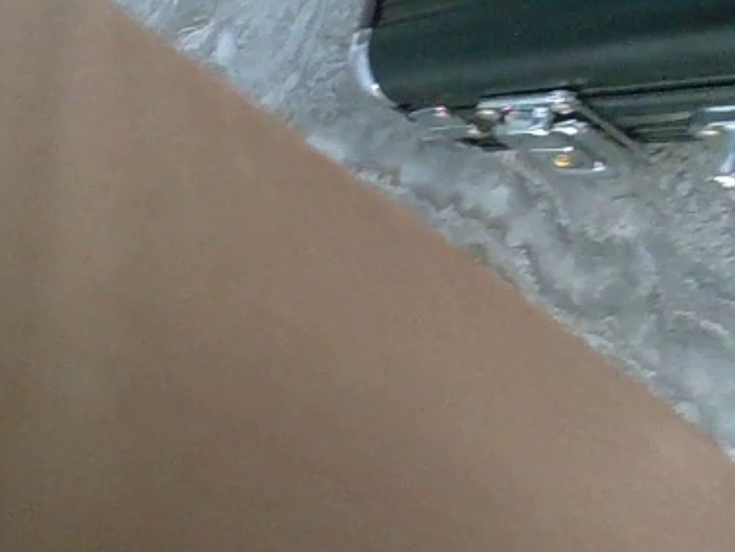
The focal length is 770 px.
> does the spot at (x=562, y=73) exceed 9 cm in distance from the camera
Yes
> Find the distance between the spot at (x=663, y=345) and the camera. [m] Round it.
0.20 m
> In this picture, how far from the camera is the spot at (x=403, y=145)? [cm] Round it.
28 cm
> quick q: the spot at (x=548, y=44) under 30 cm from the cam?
Yes
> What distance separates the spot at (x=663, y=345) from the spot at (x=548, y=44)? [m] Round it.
0.08 m
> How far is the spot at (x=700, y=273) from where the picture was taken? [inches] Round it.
8 in
